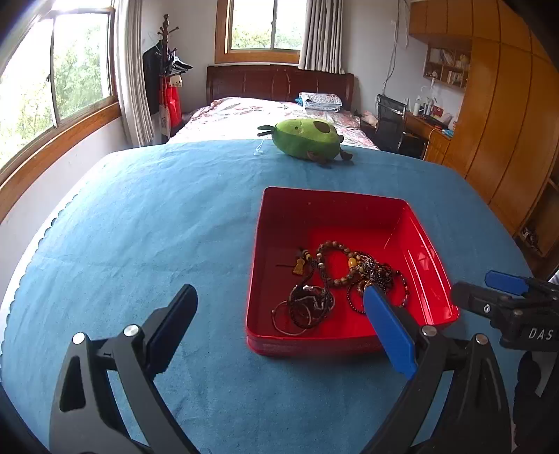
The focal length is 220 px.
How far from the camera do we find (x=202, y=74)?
1.99 metres

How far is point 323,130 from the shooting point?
50.8cm

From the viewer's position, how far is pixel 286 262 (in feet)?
1.02

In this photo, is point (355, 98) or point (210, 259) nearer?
point (210, 259)

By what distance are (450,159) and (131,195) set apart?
2418 millimetres

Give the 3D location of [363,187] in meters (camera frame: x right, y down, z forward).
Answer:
(0.194, -0.100, 0.476)

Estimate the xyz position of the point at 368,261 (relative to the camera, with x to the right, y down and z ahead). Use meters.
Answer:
(0.135, 0.050, 0.312)

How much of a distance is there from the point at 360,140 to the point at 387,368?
1.85 metres

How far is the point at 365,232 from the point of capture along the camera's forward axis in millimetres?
370

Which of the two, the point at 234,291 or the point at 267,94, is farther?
the point at 267,94

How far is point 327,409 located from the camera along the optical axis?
0.17 meters

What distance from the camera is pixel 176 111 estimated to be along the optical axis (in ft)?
5.83

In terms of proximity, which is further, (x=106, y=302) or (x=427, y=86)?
(x=427, y=86)

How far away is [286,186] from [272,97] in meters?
2.37

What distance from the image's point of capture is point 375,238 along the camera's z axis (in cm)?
36.1

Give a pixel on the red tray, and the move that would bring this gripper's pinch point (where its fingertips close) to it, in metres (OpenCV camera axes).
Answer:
(276, 205), offset (-0.007, -0.073, 0.218)

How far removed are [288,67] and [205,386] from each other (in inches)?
110.10

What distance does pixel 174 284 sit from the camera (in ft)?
0.88

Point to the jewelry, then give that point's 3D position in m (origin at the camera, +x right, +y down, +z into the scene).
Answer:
(344,279), at (0.088, 0.070, 0.283)
